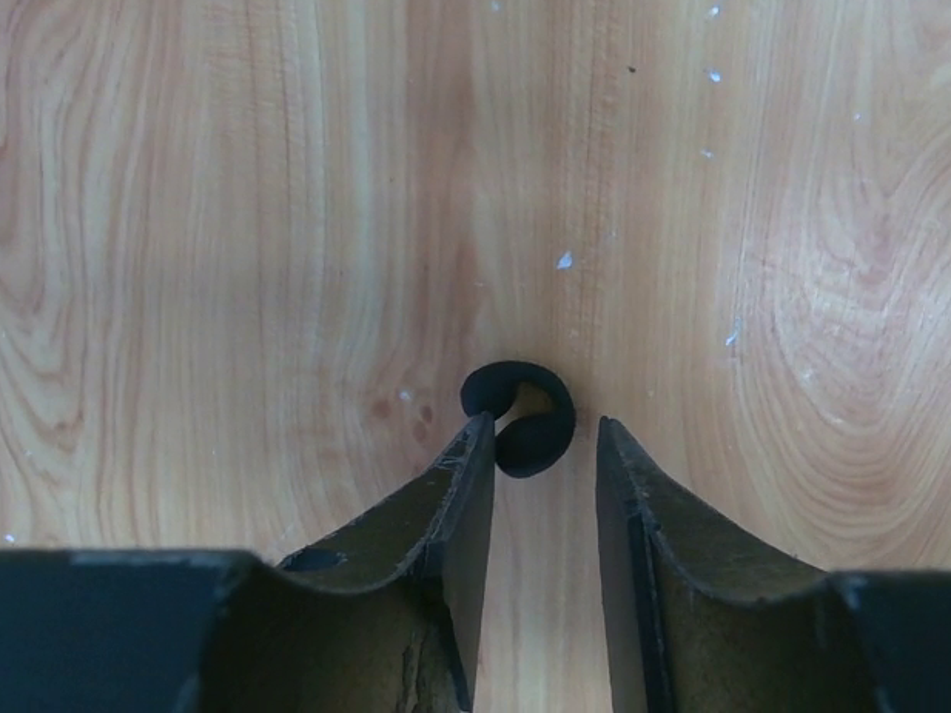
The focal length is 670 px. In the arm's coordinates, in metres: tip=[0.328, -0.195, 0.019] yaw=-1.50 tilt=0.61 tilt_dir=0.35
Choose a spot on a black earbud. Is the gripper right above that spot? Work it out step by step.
Black earbud: pixel (535, 450)
Going straight down, the gripper lands at: (549, 422)
Gap right in the picture ≈ -0.002 m
Gap up in the picture ≈ -0.006 m
Picture right, in the arm's axes = (cos(yaw), sin(yaw)) = (cos(-1.50), sin(-1.50)) = (0.071, -0.997)
Picture up, in the arm's axes = (-sin(yaw), cos(yaw)) = (0.997, 0.071)
Move = gap right · picture right + gap up · picture up = -0.002 · (0.071, -0.997) + (-0.006) · (0.997, 0.071) = (-0.006, 0.002) m
Goal = tip + move = (0.328, -0.195) + (-0.006, 0.002) = (0.322, -0.193) m
Length of the move = √((-0.006)² + 0.002²) = 0.006 m
Lined up (within 0.02 m)? 0.006 < 0.02, so yes
